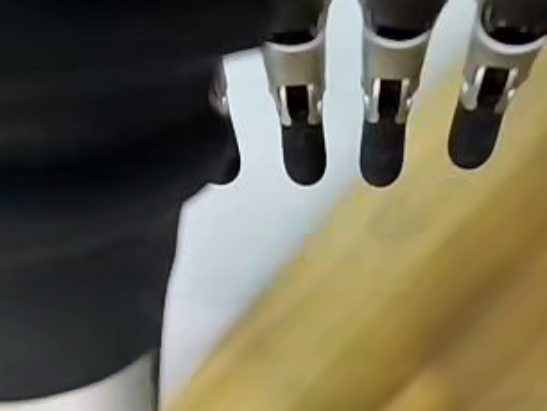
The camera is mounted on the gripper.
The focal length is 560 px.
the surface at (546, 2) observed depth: 94 millimetres
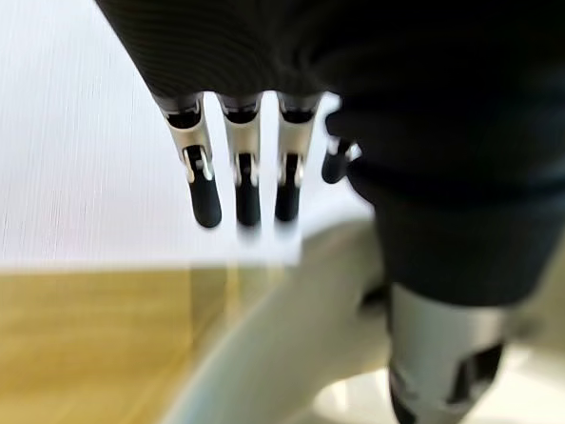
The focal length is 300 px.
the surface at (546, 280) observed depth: 145 millimetres
